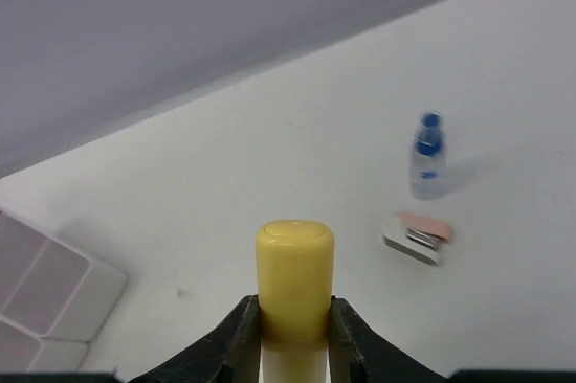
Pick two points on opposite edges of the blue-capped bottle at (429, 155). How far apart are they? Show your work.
Physical span ~ 3.1 cm
Endpoints: (411, 155), (445, 155)
Span in pixels = 445 - 411 = 34 px
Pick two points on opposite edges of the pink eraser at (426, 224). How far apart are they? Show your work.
Physical span ~ 5.7 cm
Endpoints: (397, 214), (452, 234)
Span in pixels = sqrt((452 - 397)**2 + (234 - 214)**2) = 59 px
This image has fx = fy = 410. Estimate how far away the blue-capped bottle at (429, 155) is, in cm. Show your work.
Depth = focal length * physical span / span in pixels = 410 * 3.1 / 34 = 37.4 cm
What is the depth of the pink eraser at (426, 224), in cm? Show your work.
Depth = focal length * physical span / span in pixels = 410 * 5.7 / 59 = 39.6 cm
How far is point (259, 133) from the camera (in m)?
0.516
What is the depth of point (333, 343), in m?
0.117
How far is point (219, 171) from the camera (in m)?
0.515
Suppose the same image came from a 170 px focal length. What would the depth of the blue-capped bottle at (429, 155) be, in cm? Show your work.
Depth = focal length * physical span / span in pixels = 170 * 3.1 / 34 = 15.5 cm
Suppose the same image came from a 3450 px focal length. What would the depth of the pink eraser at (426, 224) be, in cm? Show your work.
Depth = focal length * physical span / span in pixels = 3450 * 5.7 / 59 = 333.3 cm
